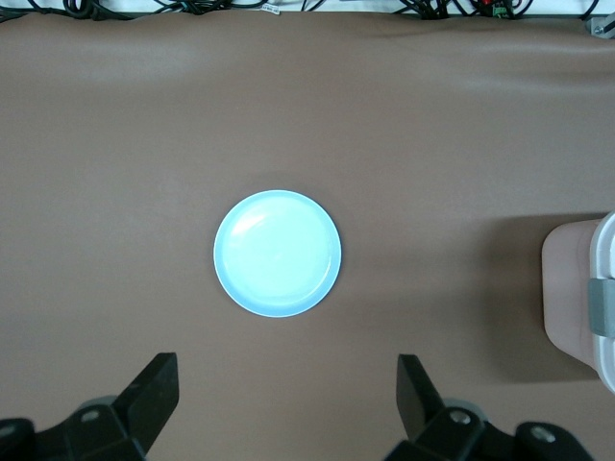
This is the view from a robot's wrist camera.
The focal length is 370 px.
### distance from camera to the surface at (402,406)?
140 millimetres

### quick q: the surface at (538,165) under 460 millimetres from the cam? Yes or no?
No

### What distance separates the surface at (474,95) from the camera?
570 millimetres

### Check: the surface at (227,264) nearer than 300 millimetres to camera? Yes or no?
No

